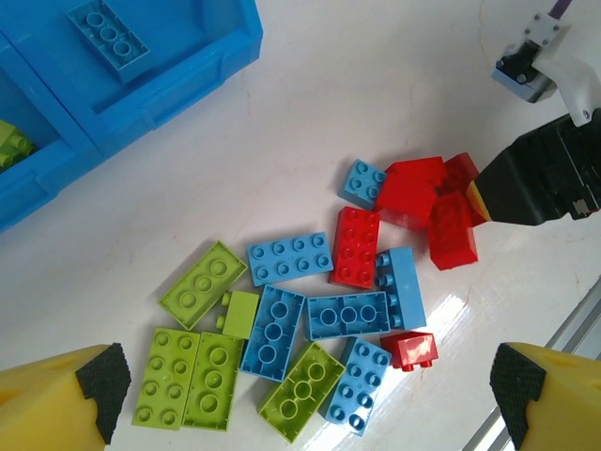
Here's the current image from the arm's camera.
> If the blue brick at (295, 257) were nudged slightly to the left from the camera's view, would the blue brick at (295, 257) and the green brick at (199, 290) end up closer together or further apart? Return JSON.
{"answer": "closer together"}
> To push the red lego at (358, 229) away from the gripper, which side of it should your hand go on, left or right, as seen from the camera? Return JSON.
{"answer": "left"}
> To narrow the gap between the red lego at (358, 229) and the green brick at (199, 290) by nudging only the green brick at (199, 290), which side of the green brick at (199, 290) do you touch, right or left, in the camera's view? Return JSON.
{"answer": "left"}
